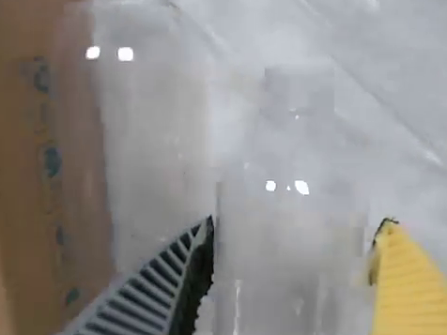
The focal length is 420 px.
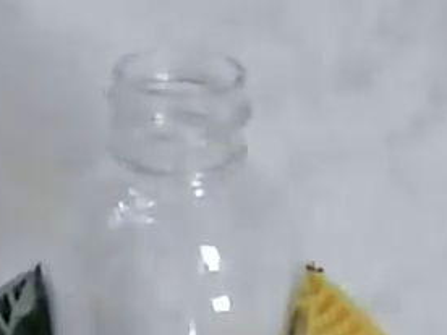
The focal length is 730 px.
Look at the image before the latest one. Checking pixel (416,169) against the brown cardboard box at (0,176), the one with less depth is the brown cardboard box at (0,176).
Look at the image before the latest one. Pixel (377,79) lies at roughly 0.13 m from the camera.
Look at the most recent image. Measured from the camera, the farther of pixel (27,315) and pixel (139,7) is pixel (139,7).
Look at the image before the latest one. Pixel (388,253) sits 0.11 m from the camera.
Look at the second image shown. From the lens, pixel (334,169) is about 0.18 m away.
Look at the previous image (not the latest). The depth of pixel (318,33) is 0.13 m.
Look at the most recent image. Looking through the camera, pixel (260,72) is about 0.17 m away.
